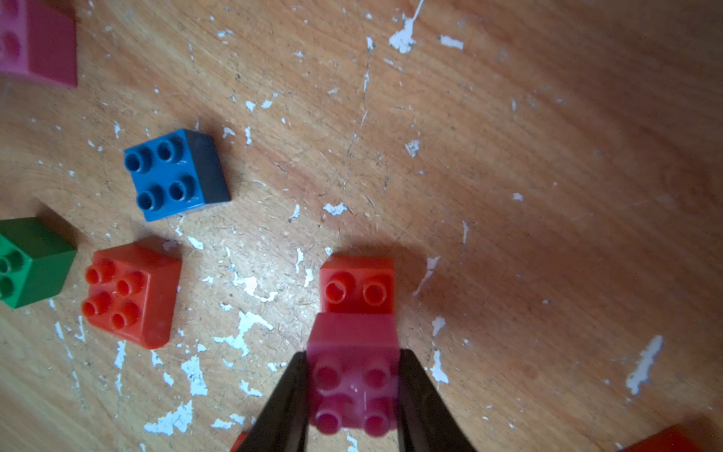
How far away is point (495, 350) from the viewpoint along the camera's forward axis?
0.398 feet

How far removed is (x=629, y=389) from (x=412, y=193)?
0.13m

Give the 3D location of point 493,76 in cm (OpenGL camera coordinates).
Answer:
(5.9, 5.7, -10.8)

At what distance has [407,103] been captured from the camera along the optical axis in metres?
0.11

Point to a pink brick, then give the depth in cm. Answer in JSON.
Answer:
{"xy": [354, 376], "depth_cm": 7.9}

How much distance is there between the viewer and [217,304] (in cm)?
13.8

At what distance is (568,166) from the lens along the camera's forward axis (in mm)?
108

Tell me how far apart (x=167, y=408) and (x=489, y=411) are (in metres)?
0.18

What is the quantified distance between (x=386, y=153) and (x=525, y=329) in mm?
101

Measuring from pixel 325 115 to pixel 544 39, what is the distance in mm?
96

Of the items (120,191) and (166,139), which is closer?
(166,139)

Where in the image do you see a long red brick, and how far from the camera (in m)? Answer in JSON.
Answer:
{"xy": [356, 285], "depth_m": 0.103}

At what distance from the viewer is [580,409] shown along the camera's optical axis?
119 mm

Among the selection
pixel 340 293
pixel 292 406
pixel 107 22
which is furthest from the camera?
pixel 107 22

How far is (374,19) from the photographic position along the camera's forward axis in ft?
0.37

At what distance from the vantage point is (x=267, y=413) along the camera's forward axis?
0.208ft

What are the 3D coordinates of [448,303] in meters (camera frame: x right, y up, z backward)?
(0.045, -0.037, -0.122)

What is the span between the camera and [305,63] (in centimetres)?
11.7

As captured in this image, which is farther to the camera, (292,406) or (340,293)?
(340,293)
